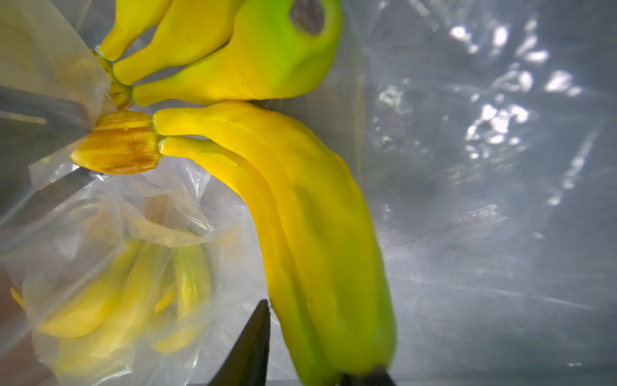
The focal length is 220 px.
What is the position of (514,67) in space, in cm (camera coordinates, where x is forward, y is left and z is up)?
(10.6, -10.5, 5.6)

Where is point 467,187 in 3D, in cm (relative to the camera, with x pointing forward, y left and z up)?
(12.4, -9.5, 0.1)

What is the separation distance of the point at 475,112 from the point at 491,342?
0.133 meters

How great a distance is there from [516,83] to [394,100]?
56mm

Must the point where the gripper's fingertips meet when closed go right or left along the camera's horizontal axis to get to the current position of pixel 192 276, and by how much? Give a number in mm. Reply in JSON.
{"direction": "left", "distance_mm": 105}

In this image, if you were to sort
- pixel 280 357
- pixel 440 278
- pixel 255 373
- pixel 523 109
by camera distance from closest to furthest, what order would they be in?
1. pixel 255 373
2. pixel 523 109
3. pixel 440 278
4. pixel 280 357

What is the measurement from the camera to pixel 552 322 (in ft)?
0.402

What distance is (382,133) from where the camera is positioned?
0.444 ft

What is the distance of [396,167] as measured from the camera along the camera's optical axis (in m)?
0.136

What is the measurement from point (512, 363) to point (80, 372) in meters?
0.312

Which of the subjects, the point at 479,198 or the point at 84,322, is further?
the point at 84,322

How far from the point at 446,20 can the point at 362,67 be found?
0.147 ft

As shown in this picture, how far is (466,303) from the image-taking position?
5.41 inches

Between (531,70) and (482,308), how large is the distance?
12.6 cm

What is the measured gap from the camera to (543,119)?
0.106 m

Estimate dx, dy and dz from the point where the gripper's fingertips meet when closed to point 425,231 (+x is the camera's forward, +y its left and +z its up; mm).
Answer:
(43, -78, 26)

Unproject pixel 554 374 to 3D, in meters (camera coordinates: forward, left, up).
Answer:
(0.127, -0.149, -0.102)

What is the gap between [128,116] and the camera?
0.123 meters

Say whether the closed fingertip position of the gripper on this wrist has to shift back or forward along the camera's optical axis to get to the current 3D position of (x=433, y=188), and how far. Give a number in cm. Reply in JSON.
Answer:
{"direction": "forward", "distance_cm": 3.6}

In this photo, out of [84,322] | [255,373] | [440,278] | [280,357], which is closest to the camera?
[255,373]

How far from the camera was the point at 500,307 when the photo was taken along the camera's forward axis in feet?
0.429

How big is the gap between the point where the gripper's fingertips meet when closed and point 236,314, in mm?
161

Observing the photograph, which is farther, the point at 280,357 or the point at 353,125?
the point at 280,357

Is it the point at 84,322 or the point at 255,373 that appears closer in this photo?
the point at 255,373

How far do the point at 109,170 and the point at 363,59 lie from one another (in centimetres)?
16.7

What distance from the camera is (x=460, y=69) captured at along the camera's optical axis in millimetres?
114

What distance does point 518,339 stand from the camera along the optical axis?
0.429ft
